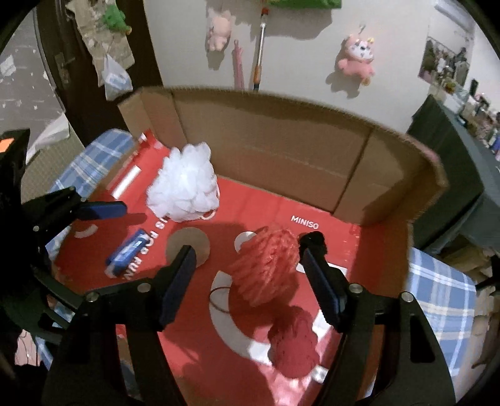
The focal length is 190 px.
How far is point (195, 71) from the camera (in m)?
1.124
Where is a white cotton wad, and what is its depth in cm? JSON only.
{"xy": [183, 192], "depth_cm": 20.5}
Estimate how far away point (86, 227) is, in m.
0.202
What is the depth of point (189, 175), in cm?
20.7
